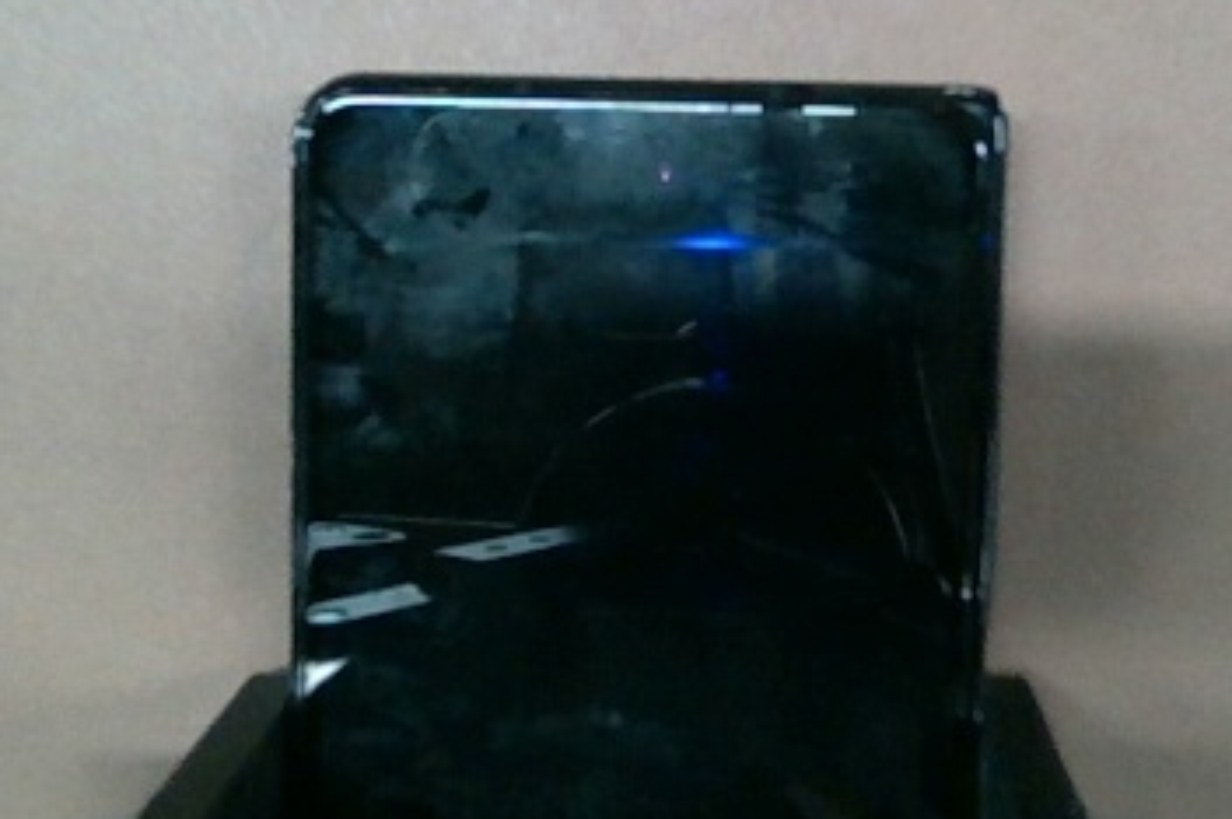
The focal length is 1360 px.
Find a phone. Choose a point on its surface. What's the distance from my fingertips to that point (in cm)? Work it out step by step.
Where the fingertips would meet: at (647, 733), depth ~ 16.4 cm
Phone: at (645, 348), depth ~ 12.8 cm
Ahead = object depth - fingertip depth = 12.8 - 16.4 = -3.6 cm
Right of the fingertips ~ 0.2 cm
Down from the fingertips ~ -5.0 cm
Distance = sqrt(ahead**2 + right**2 + down**2) = sqrt((-3.6)**2 + 0.2**2 + (-5.0)**2) = 6.2 cm
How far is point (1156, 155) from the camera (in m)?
0.148
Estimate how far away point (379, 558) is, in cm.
13.1
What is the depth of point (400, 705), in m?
0.131
